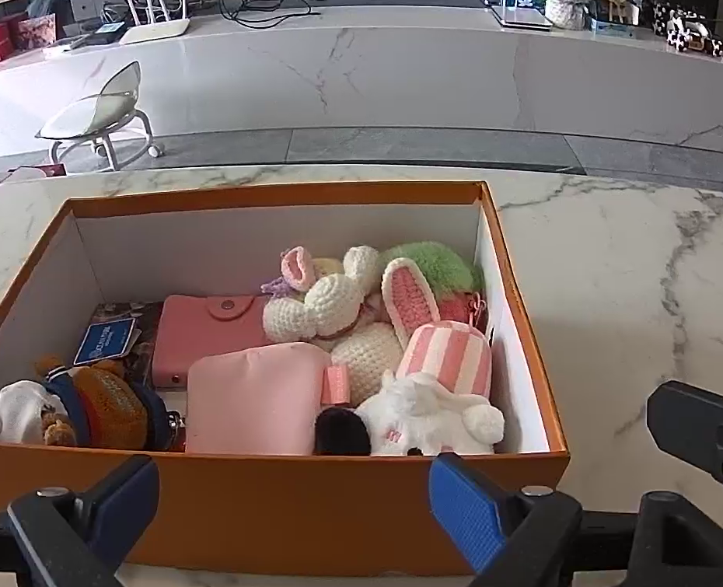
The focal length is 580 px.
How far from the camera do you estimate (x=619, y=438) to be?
361mm

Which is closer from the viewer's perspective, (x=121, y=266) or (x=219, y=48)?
(x=121, y=266)

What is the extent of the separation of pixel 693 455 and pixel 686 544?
0.163ft

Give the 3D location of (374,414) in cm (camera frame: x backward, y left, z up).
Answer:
(-29.5, -0.7, -6.2)

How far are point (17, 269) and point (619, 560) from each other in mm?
577

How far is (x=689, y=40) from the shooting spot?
4.687 feet

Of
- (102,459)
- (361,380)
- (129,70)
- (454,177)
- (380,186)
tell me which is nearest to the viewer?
(102,459)

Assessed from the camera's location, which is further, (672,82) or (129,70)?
(672,82)

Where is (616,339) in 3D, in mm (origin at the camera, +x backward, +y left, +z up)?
(-430, -204, -34)

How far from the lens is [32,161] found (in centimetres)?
157.4

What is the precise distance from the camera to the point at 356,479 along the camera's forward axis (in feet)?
0.733

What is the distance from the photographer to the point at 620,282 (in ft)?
1.583

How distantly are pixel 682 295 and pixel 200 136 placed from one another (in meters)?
1.451

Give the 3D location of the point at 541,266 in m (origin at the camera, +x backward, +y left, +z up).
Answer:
(-0.499, -0.160, 0.025)

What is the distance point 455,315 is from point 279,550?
17.6 cm

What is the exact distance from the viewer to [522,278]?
485mm

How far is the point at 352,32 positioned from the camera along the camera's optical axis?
1441 mm

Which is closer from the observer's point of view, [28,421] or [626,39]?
[28,421]

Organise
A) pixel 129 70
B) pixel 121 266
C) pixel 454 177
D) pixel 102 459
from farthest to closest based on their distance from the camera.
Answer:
pixel 129 70
pixel 454 177
pixel 121 266
pixel 102 459

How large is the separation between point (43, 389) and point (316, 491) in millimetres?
147

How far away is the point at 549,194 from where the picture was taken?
589 millimetres

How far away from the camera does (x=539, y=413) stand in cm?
25.1

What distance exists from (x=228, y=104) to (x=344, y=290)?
138.2 cm
